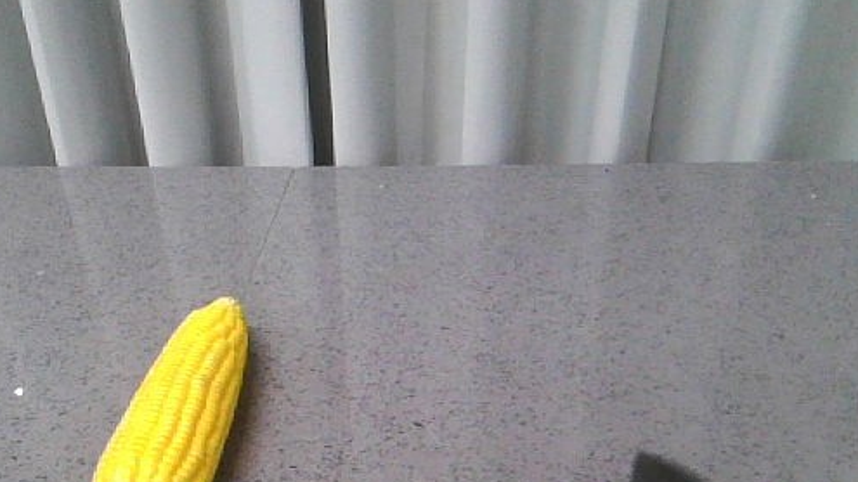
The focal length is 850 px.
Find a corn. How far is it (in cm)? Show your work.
Location: (156, 465)
Edges: (134, 398), (224, 443)
Span in the image = sqrt((224 - 134)^2 + (443 - 398)^2) = 101 px
True span ≈ 4.8 cm
Depth = focal length * true span / span in the image = 850 * 4.8 / 101 = 40.4 cm
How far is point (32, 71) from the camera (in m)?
0.78
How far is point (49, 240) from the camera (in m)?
0.66
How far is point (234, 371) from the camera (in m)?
0.45
